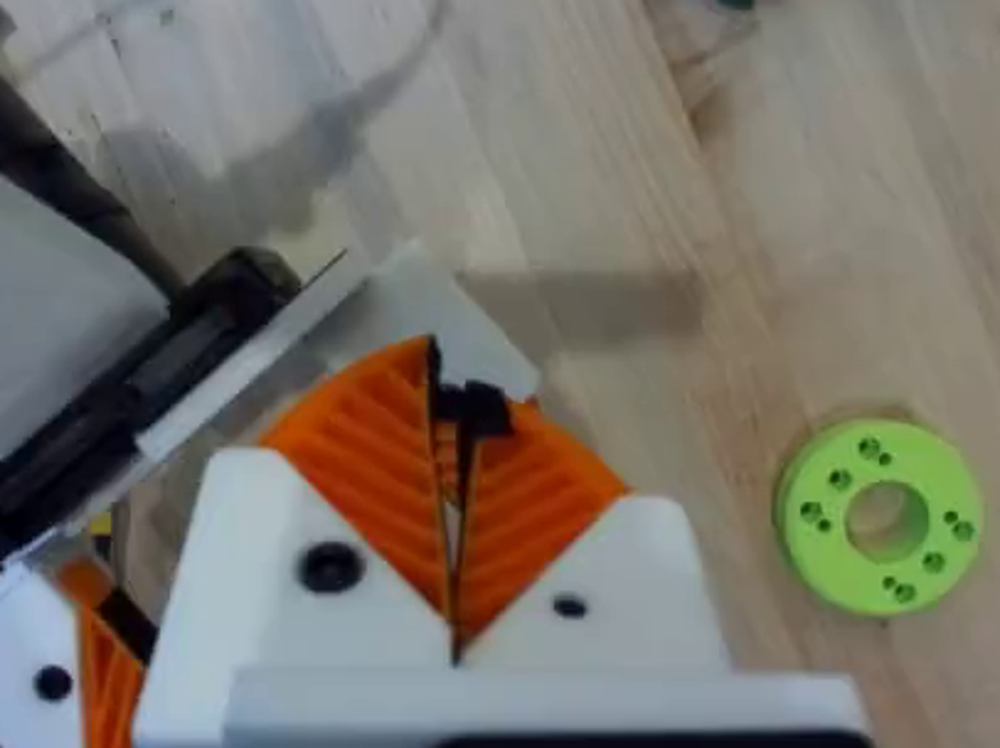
Input: From this photo, how wide is the bright green disc?
Output: 4 inches.
Input: depth from camera for the bright green disc
Output: 16 inches.
